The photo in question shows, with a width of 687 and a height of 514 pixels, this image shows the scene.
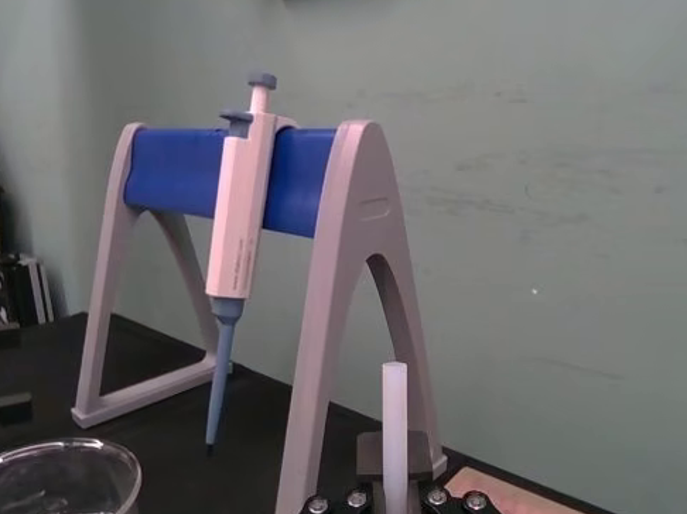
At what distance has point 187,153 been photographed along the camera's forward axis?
44.8cm

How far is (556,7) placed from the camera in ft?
1.95

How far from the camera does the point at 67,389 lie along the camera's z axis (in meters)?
0.59

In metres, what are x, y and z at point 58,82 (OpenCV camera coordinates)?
(-0.690, -0.423, 1.351)

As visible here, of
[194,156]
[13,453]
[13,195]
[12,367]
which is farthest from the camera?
[13,195]

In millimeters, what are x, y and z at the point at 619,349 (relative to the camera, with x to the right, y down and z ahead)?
(317, 106, 628)

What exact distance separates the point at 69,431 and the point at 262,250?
50.4 cm

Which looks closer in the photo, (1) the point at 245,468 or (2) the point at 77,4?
(1) the point at 245,468

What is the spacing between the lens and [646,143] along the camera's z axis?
567mm

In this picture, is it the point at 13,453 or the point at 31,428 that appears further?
the point at 31,428

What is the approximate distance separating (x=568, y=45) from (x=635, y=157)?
0.14 m

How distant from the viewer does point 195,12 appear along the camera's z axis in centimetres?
97.6

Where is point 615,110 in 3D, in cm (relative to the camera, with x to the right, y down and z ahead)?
(29.0, -15.6, 57.9)

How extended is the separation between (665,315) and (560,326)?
0.12 meters

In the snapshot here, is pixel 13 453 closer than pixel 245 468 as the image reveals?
Yes

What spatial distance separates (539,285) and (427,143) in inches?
9.21

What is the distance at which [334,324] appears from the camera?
0.33m

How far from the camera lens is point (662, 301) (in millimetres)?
588

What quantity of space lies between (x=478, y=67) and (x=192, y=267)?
410mm

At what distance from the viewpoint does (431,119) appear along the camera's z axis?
0.72 meters

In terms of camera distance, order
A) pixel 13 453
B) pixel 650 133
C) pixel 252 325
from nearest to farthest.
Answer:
pixel 13 453
pixel 650 133
pixel 252 325

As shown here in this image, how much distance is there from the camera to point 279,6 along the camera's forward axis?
84.9 centimetres

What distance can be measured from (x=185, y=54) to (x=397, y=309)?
82.6 centimetres
